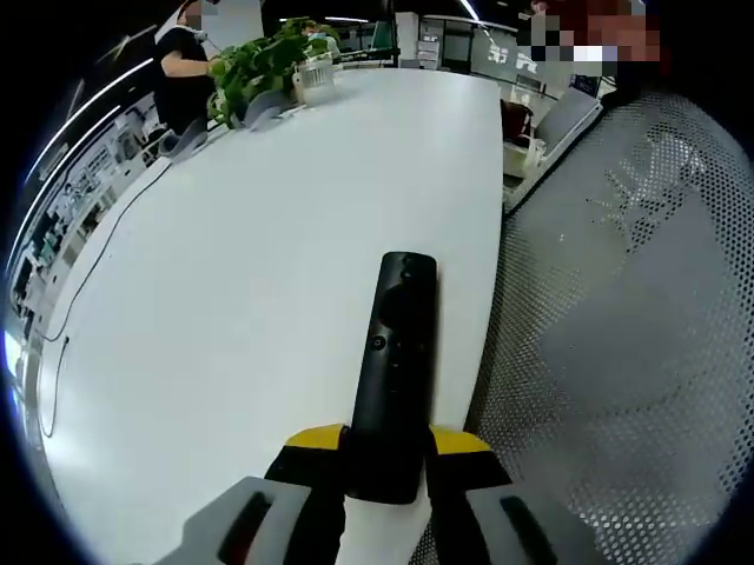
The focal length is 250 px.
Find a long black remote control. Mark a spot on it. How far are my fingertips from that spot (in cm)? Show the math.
Where the fingertips would meet: at (383, 398), depth ≈ 12.4 cm
Long black remote control: at (385, 438), depth ≈ 9.9 cm
Ahead = object depth - fingertip depth = 9.9 - 12.4 = -2.5 cm
Right of the fingertips ≈ 0.1 cm
Down from the fingertips ≈ 1.0 cm
Straight-line distance = √(ahead² + right² + down²) = √((-2.5)² + 0.1² + 1.0²) = 2.7 cm
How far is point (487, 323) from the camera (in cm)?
15.7
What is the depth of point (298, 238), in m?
0.200
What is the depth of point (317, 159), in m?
0.276
